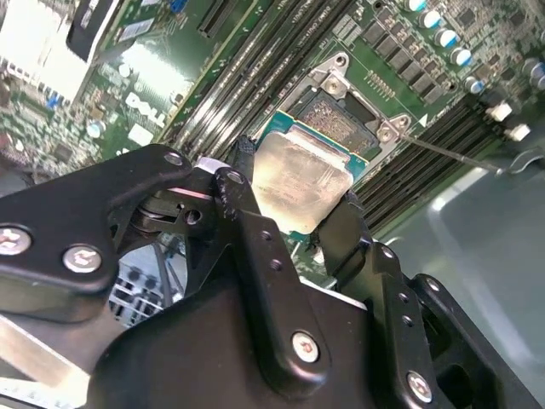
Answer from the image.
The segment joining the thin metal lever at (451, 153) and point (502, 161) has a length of 0.032 metres.
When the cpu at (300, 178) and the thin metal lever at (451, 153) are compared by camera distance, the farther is the thin metal lever.
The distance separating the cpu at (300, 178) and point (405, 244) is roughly 0.138 metres.
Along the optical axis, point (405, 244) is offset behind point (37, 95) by 0.038 metres.
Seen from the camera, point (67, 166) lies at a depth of 0.233 metres.
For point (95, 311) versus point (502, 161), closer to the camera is point (95, 311).
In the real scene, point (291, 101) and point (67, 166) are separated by 0.160 metres, point to point.
